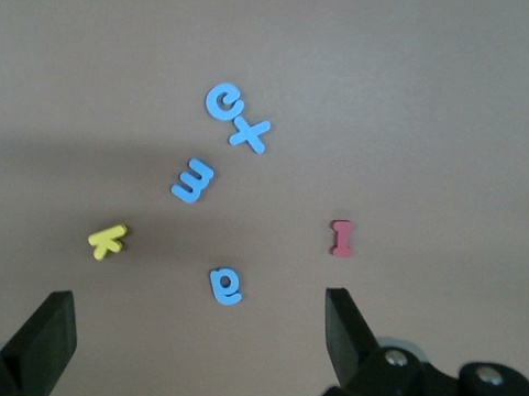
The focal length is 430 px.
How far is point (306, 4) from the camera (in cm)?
37.2
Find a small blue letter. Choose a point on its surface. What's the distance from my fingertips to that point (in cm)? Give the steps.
Where the fingertips would meet: pixel (200, 296), depth ≈ 16.4 cm
Small blue letter: pixel (228, 294), depth ≈ 37.6 cm
Forward = object depth - fingertip depth = 37.6 - 16.4 = 21.2 cm
Right of the fingertips ≈ 1.0 cm
Down from the fingertips ≈ 7.6 cm
Distance = sqrt(forward^2 + right^2 + down^2) = sqrt(21.2^2 + 1.0^2 + 7.6^2) = 22.5 cm
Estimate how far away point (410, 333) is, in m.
0.383
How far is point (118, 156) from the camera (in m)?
0.379
